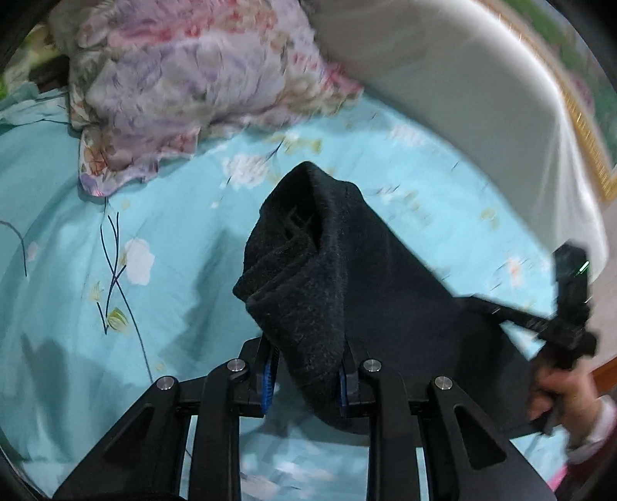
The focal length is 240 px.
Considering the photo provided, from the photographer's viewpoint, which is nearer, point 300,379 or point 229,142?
point 300,379

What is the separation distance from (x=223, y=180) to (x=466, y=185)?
46.6cm

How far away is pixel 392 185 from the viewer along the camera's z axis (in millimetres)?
332

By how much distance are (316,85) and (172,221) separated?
268 millimetres

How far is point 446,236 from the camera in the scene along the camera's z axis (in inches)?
13.84

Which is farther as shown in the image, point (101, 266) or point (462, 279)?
point (462, 279)

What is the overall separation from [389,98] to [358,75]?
7.9cm

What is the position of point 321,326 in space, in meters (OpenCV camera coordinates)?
(0.006, 0.024, 0.081)

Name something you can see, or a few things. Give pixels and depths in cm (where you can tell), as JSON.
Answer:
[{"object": "black pants", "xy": [331, 292]}, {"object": "bed sheet", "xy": [174, 216], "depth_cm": 18.3}]

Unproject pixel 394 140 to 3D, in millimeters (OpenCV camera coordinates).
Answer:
(163, -211, 373)

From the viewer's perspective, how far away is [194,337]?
15.1 cm

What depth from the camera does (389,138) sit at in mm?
371

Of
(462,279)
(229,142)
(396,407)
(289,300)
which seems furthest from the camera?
(462,279)

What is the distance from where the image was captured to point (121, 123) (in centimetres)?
15.1

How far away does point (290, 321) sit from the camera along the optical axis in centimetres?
7.9

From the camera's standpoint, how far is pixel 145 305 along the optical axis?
144 millimetres

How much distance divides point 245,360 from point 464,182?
0.522 meters

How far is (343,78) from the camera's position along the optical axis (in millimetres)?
382
